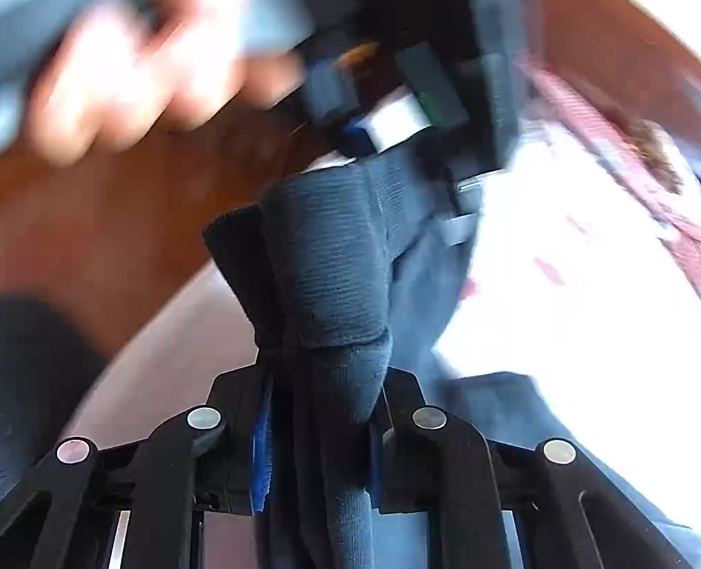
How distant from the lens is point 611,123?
5.028ft

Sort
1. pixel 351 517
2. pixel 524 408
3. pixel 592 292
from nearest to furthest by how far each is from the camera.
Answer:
pixel 351 517 < pixel 524 408 < pixel 592 292

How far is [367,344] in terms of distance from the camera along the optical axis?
0.088 meters

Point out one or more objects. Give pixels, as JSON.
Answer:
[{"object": "pants", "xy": [331, 269]}]

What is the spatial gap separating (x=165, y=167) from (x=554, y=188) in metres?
1.060

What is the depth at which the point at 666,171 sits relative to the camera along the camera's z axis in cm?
119.5

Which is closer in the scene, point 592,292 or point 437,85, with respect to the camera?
point 437,85

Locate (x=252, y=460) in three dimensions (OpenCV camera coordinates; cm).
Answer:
(-1.8, 3.4, 7.5)

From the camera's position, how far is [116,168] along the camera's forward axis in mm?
1086

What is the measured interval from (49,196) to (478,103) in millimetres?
1172

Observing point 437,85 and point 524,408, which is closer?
point 437,85

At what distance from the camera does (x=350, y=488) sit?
0.088 meters

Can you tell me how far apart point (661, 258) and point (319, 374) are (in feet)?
3.703

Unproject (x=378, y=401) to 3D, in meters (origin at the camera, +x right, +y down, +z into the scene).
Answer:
(0.006, 0.026, 0.092)

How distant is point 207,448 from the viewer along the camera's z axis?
0.075m

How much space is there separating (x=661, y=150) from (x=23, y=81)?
175.0 centimetres

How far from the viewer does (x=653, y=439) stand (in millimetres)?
411

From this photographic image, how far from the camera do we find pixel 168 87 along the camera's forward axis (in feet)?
0.249
